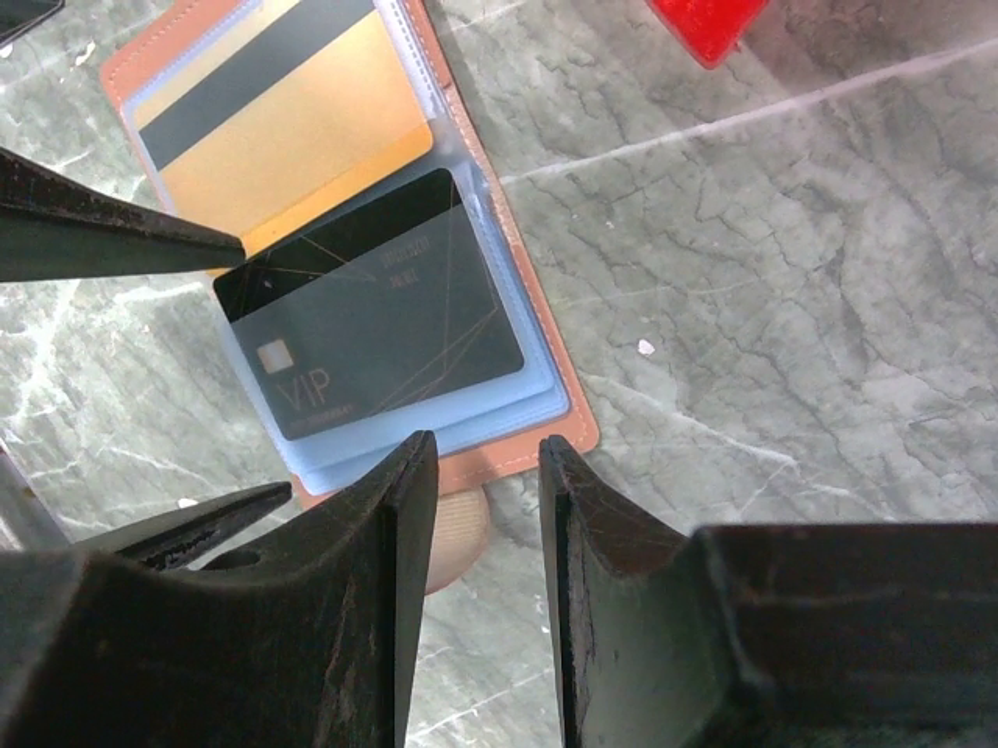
From where the picture was taken, the black VIP credit card at (368, 315) is about 16.8 cm away.
The black VIP credit card at (368, 315) is roughly 5.4 cm across.
